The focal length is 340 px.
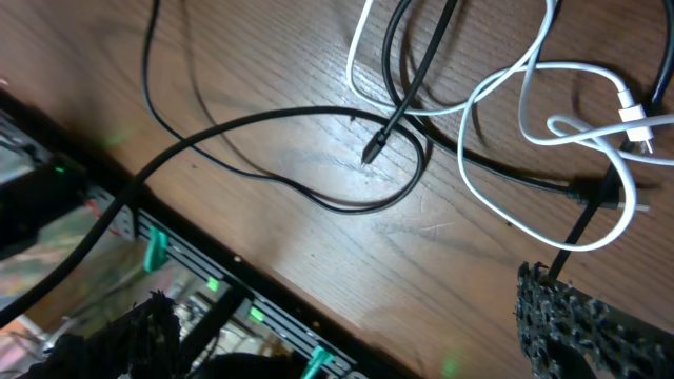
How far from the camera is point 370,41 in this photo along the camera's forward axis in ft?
0.658

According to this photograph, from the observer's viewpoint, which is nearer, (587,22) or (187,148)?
(587,22)

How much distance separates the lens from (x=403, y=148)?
0.747ft

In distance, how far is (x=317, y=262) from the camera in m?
0.332

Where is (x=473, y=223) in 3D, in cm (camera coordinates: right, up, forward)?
(9.6, -2.4, 23.4)

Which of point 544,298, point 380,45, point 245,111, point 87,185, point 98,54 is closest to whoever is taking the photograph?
point 544,298

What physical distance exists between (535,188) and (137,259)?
1.622m

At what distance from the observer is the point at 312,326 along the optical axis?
0.371 m

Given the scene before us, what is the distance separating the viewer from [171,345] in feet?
0.301

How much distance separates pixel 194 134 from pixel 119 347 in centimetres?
26.9

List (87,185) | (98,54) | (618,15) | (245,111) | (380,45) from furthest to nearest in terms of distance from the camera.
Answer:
(87,185) > (98,54) > (245,111) > (380,45) > (618,15)

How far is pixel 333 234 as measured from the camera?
0.990 ft

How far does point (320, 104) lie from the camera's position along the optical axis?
23.8cm

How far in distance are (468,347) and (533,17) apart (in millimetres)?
265

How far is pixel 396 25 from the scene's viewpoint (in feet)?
0.610

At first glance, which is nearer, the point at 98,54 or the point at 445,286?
the point at 445,286

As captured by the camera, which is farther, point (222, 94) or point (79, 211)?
point (79, 211)

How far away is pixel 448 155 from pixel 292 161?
12.2 cm

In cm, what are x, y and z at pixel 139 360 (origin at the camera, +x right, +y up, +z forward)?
(-4.6, -4.1, 8.1)

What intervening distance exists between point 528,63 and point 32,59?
1.555ft

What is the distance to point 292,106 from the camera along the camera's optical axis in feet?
0.820

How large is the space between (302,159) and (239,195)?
0.094m

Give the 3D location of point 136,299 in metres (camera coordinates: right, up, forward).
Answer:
(-0.850, -0.480, 1.458)
